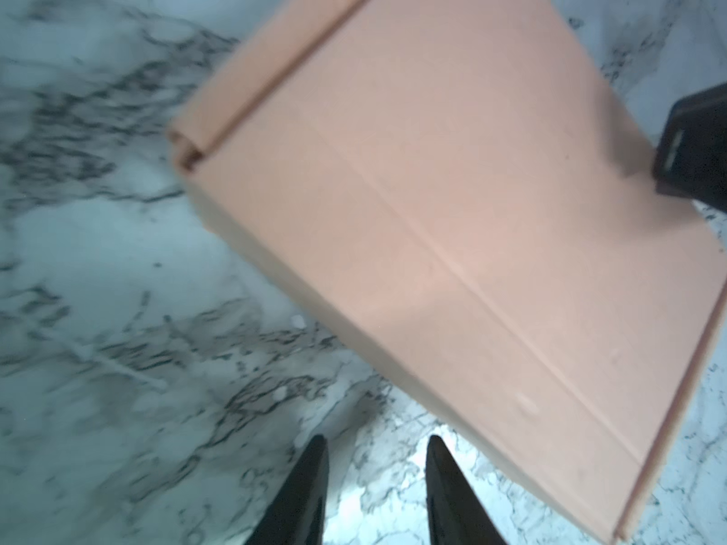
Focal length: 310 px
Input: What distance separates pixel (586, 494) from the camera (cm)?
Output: Somewhere near 8.4 cm.
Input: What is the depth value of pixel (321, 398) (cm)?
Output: Close to 10.9 cm.
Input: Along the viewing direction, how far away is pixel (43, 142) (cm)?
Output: It's 9.4 cm away.
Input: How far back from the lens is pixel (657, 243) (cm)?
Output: Pixel (657, 243) sits about 9.4 cm away.
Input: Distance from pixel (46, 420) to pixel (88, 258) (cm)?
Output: Estimated: 4.5 cm.
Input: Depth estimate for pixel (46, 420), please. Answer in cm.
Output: That's 9.1 cm.
